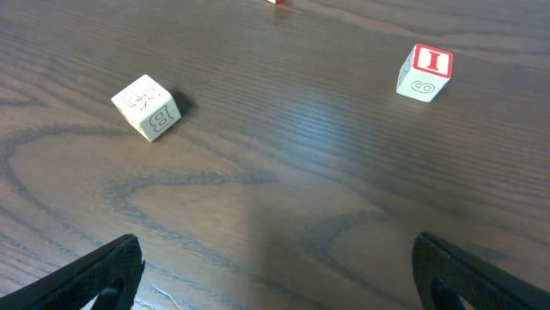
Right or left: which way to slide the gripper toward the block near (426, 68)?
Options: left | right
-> right
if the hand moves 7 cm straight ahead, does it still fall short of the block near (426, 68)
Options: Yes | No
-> Yes
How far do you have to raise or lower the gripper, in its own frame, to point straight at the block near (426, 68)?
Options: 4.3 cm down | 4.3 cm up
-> 4.3 cm up
